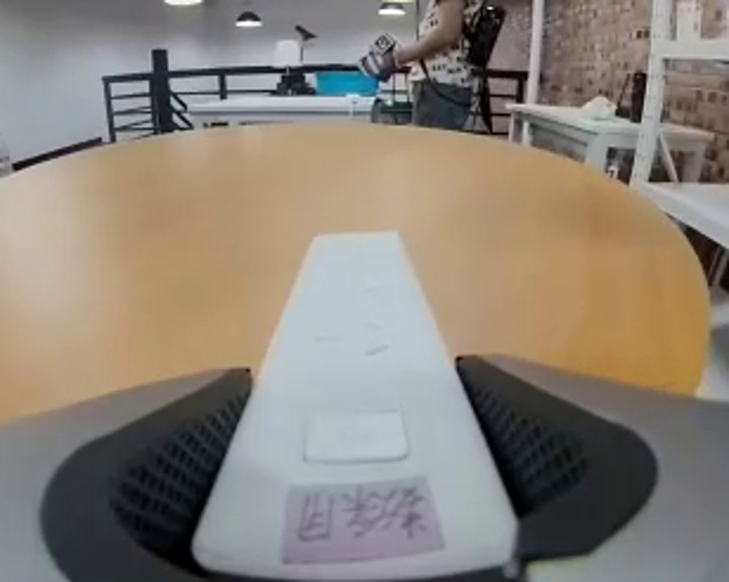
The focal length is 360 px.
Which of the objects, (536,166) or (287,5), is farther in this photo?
(287,5)

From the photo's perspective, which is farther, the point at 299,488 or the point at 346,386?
the point at 346,386

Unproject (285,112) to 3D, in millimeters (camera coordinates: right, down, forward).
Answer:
(-312, -692, 1252)

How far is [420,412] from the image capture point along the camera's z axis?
0.285ft

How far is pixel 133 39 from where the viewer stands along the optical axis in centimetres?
332.7

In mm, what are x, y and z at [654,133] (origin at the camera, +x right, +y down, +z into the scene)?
(889, -414, 845)

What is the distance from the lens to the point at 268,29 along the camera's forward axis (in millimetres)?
3931

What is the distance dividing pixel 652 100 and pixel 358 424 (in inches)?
49.07

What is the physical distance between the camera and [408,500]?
0.217 ft

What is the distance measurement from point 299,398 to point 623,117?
1.821 meters

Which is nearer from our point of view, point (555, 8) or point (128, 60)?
point (555, 8)

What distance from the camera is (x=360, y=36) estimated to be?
156.84 inches

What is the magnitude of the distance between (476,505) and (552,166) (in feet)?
2.007

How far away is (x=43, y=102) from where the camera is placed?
8.717ft

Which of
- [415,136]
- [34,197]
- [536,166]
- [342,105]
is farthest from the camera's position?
[342,105]

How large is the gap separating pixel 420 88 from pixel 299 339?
1.428m

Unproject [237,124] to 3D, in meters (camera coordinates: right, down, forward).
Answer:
(-0.522, -0.665, 1.287)

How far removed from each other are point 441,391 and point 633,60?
2530 mm

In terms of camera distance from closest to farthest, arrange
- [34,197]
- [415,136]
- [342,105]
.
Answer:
[34,197] → [415,136] → [342,105]

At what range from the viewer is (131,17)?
10.327ft

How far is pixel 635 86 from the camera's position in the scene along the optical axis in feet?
3.496

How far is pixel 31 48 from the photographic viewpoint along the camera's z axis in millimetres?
2245
